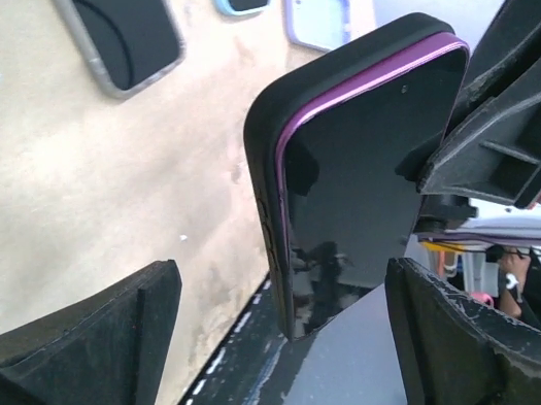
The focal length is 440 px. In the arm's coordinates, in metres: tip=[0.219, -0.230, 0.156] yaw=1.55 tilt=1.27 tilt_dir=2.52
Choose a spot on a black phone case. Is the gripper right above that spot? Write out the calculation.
Black phone case: pixel (338, 65)
Where the gripper would land: (284, 267)
Offset right in the picture ≈ -0.025 m (measured in the arm's xy plane; from this camera angle, the point appears right of the landing spot)
Offset up in the picture ≈ 0.055 m
Picture right, in the arm's axes = (cos(yaw), sin(yaw)) = (cos(1.55), sin(1.55)) = (0.021, 1.000)
Picture up, in the arm's axes = (-sin(yaw), cos(yaw)) = (-1.000, 0.021)
Move = offset right × picture right + offset up × picture up = -0.025 × (0.021, 1.000) + 0.055 × (-1.000, 0.021) = (-0.056, -0.024) m
New position = tip + move = (0.219, -0.230) + (-0.056, -0.024) = (0.163, -0.254) m
Distance to move = √((-0.056)² + (-0.024)²) = 0.061 m
Lined up (within 0.02 m)? 0.061 ≥ 0.02, so no
